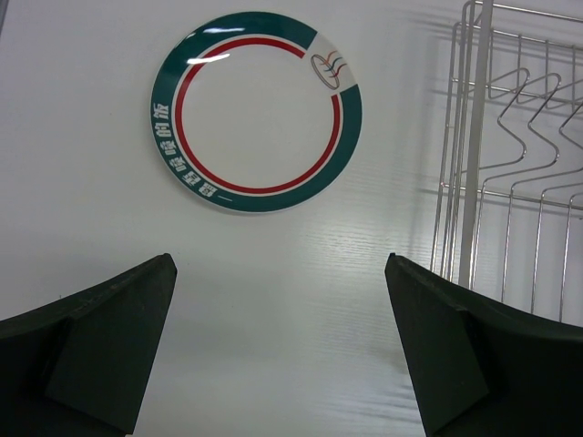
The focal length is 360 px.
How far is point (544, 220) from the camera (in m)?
0.36
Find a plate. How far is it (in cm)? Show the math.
Pixel: (256, 109)
Edge pixels: (183, 40), (328, 185)
Apparent size = √((328 − 183)² + (185 − 40)²) = 205 px
Real size ≈ 19.8 cm
Distance = focal length × real size ÷ apparent size = 360 × 19.8 ÷ 205 = 34.8 cm
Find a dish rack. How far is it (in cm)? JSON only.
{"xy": [508, 236], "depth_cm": 35.8}
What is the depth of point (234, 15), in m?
0.35
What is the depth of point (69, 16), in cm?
35.1
